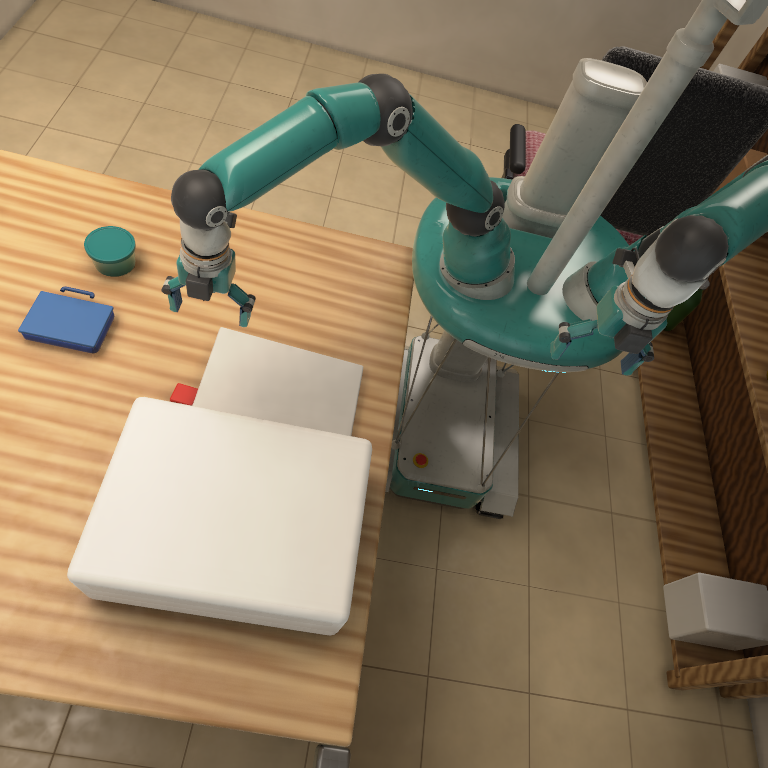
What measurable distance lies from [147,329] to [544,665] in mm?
1441

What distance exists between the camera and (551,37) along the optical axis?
9.621ft

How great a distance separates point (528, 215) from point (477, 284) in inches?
9.99

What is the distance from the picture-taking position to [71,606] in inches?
35.84

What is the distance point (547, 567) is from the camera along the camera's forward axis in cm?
188.9

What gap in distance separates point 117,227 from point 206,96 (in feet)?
6.011

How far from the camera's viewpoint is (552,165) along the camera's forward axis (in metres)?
1.223

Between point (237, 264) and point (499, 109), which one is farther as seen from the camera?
point (499, 109)

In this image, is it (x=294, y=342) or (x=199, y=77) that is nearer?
(x=294, y=342)

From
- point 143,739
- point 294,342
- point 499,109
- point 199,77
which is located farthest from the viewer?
point 499,109

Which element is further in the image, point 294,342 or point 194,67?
point 194,67

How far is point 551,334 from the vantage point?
3.983 ft

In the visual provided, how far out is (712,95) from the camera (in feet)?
4.536

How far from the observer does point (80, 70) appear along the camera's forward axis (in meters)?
2.655

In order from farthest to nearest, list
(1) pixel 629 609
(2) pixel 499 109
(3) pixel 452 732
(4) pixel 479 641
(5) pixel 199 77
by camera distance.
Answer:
(2) pixel 499 109 → (5) pixel 199 77 → (1) pixel 629 609 → (4) pixel 479 641 → (3) pixel 452 732

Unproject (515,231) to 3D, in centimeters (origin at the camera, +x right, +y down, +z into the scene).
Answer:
(30.1, -34.9, 134.8)

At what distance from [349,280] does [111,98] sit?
1.969 metres

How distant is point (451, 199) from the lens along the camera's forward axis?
39.58 inches

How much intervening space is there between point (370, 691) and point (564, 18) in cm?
302.8

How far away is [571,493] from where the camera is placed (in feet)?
6.701

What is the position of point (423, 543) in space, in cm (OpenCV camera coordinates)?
(12.4, 50.1, 185.1)

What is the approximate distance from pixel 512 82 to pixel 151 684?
10.604 feet

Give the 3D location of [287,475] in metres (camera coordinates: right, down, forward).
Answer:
(-0.153, 0.145, 0.937)
